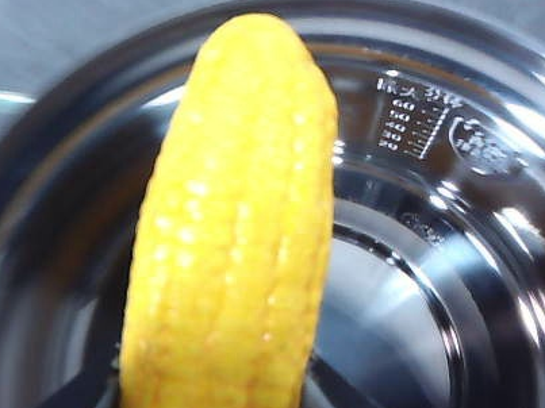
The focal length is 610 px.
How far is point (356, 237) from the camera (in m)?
0.277
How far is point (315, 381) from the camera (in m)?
0.114
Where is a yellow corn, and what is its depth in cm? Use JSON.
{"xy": [233, 241], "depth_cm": 10.1}
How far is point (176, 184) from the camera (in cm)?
10.3
